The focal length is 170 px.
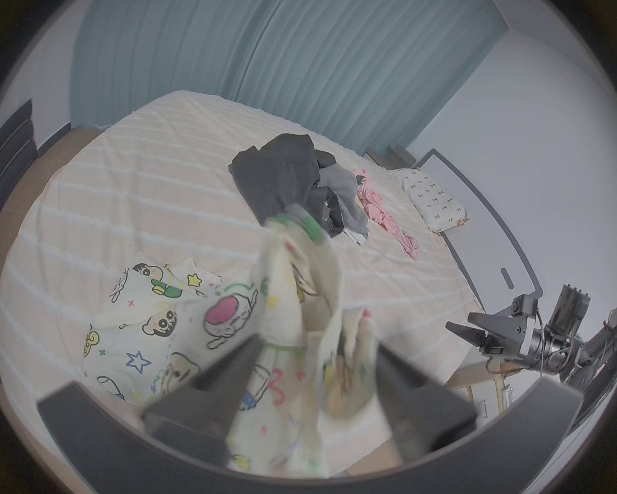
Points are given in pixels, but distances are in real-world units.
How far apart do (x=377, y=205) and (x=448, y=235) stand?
982 millimetres

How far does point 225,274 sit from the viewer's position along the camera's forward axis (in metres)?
0.252

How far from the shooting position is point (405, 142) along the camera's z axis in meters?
1.511

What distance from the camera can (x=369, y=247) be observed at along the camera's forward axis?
0.495 meters

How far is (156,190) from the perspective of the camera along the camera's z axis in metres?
0.263

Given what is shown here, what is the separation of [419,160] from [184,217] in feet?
6.230

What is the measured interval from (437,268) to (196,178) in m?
1.013

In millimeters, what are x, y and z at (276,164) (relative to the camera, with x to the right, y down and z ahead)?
(-69, -180, 345)

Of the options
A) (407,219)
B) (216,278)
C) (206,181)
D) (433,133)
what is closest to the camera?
(216,278)

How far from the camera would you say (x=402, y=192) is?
1.114 meters

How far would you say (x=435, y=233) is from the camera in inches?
40.99

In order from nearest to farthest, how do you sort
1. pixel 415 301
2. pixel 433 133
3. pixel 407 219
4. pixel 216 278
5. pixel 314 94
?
pixel 216 278 < pixel 415 301 < pixel 407 219 < pixel 314 94 < pixel 433 133

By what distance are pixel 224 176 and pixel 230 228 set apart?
168 millimetres

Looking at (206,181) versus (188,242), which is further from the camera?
(206,181)

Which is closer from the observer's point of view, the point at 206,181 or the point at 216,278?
the point at 216,278

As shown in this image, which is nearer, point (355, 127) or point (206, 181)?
point (206, 181)

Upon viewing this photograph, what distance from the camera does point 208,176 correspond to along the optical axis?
35.3 cm

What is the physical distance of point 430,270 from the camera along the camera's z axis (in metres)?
0.647

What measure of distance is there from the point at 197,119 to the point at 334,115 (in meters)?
1.163

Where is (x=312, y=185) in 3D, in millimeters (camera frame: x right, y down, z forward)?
(7, -127, 341)

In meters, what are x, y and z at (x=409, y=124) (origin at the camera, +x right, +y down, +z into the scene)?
(1.027, -1.246, 1.342)

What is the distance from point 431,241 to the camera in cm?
88.2

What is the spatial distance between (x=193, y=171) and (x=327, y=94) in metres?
1.311
